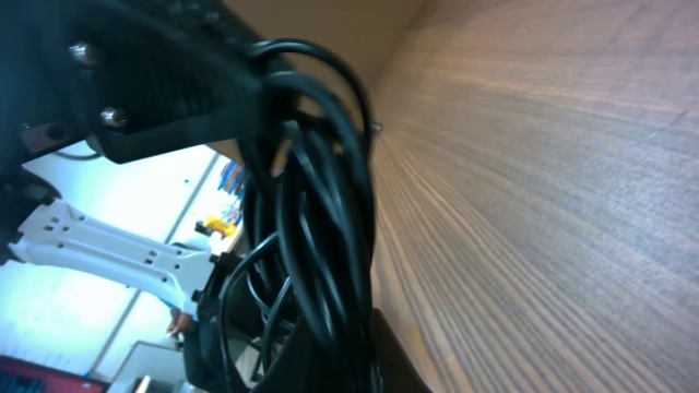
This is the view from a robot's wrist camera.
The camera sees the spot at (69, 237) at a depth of 36.5 centimeters.
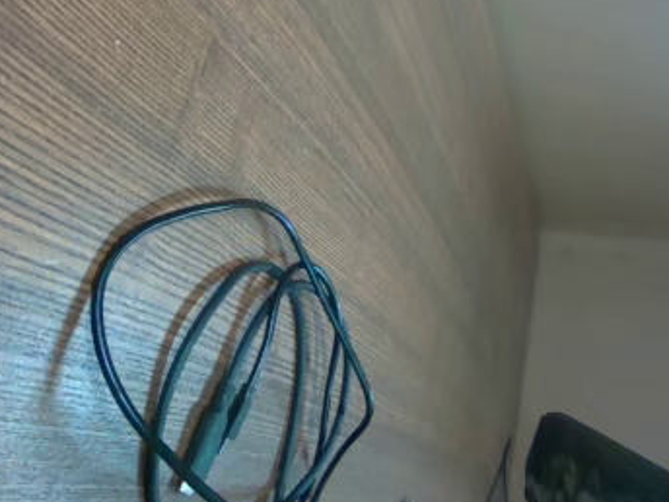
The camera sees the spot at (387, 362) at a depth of 41.8 centimeters.
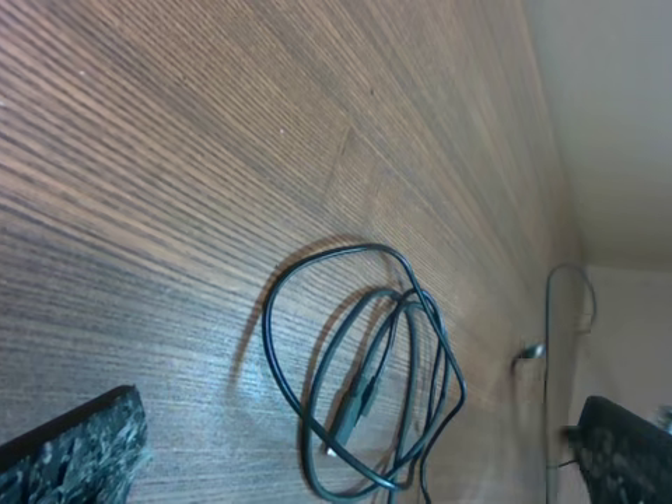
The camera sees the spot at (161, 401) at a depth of 14.6 centimeters.
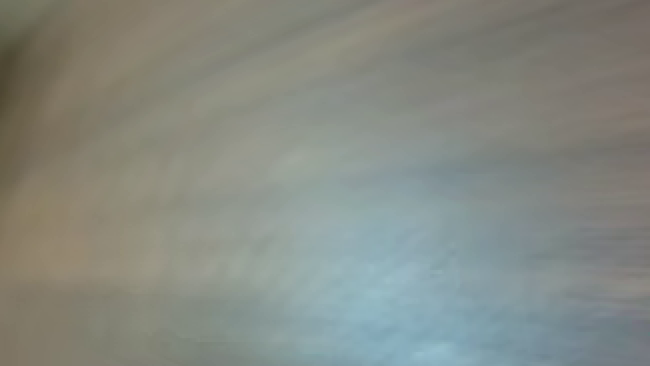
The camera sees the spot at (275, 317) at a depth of 30.8 centimeters.
